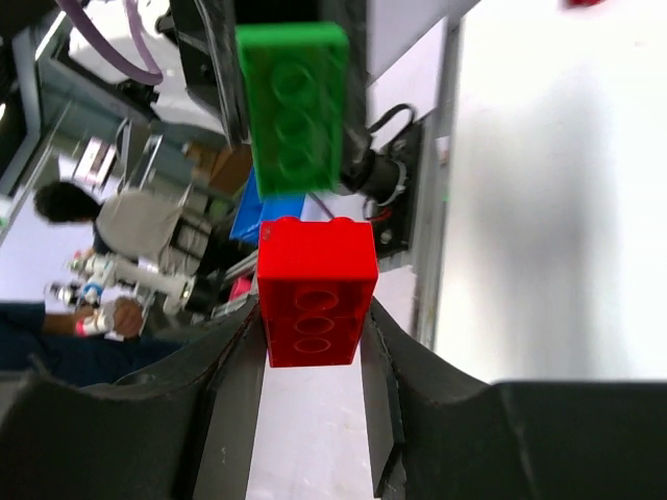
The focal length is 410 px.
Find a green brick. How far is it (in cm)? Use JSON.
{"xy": [293, 63], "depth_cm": 12.3}
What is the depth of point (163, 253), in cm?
251.6
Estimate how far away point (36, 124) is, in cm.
405.7
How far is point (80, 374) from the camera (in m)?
0.992
